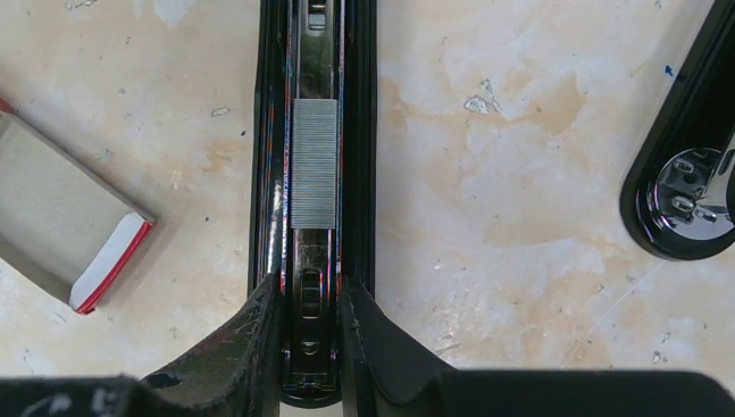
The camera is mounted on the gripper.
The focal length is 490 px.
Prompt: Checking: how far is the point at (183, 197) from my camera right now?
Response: Approximately 6 in.

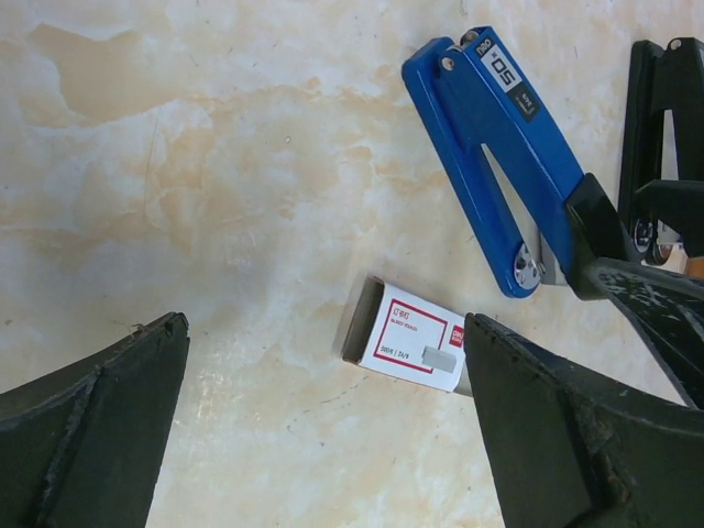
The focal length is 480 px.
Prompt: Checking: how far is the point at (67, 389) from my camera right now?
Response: Approximately 3 in.

